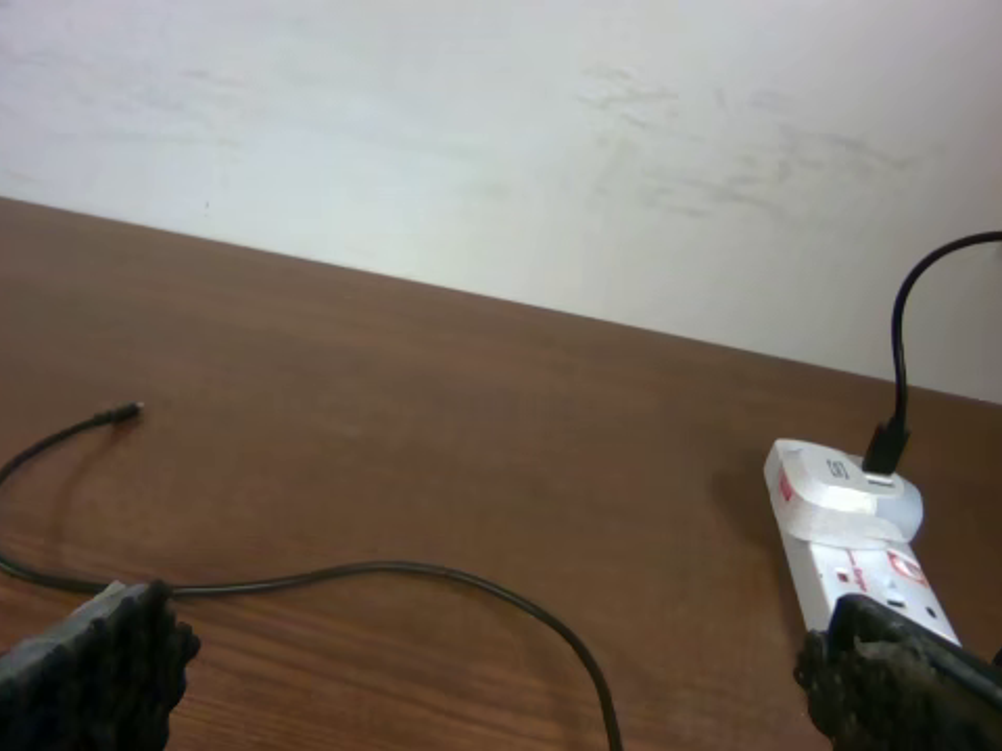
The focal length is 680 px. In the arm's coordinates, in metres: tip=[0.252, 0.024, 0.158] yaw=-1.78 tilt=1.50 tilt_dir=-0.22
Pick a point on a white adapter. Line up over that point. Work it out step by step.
White adapter: at (848, 510)
Going straight down, the gripper lands: below the picture
Error right in the picture: about 0.192 m
Error up in the picture: about 0.202 m
Picture right, in the arm's axes = (cos(yaw), sin(yaw)) = (cos(-1.78), sin(-1.78)) = (-0.208, -0.978)
Picture up, in the arm's axes = (-sin(yaw), cos(yaw)) = (0.978, -0.208)
Move = error right * picture right + error up * picture up = 0.192 * (-0.208, -0.978) + 0.202 * (0.978, -0.208) = (0.158, -0.230) m
Goal = tip + move = (0.252, 0.024) + (0.158, -0.230) = (0.410, -0.206) m
Length of the move = sqrt(0.158^2 + (-0.230)^2) = 0.279 m
Lined up before the move (within 0.02 m)? 0.279 >= 0.02, so no
